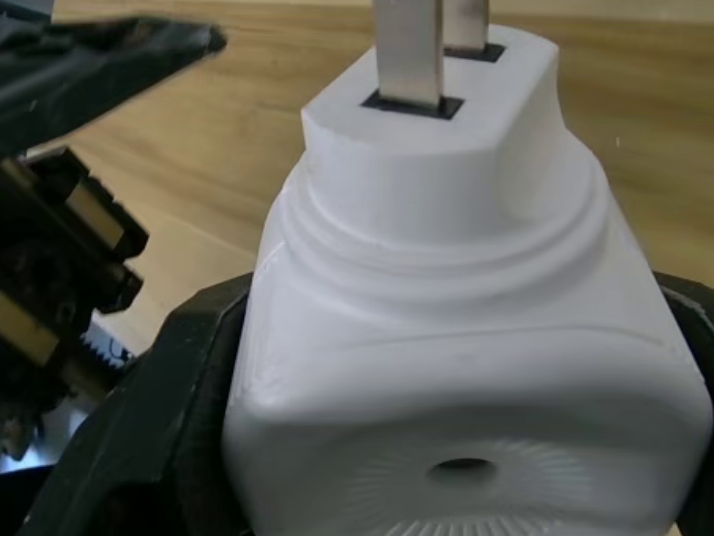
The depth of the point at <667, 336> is 6.4 cm.
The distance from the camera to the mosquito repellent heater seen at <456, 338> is 6.2 cm.
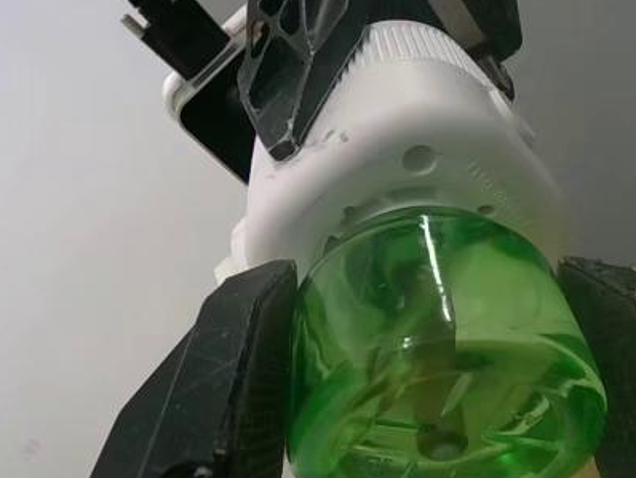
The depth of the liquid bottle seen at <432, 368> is 7.2 cm.
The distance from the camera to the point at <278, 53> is 12.1 cm.
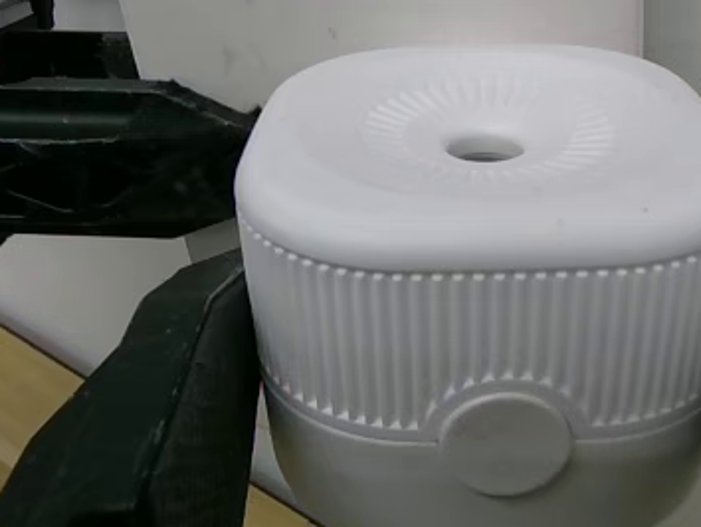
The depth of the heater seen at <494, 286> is 6.9 cm.
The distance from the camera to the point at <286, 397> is 8.6 cm.
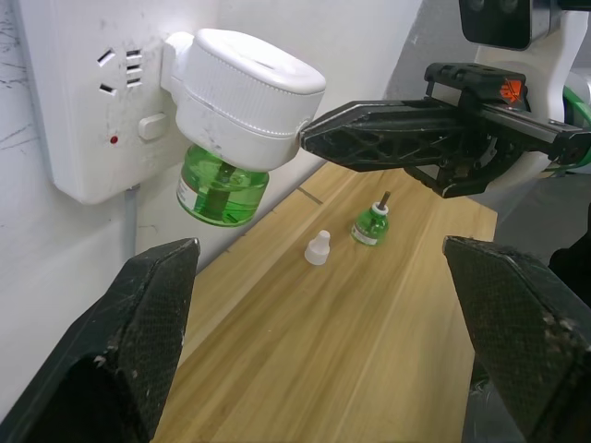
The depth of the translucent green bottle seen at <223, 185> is 15.5 cm.
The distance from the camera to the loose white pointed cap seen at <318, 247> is 41.9 cm.
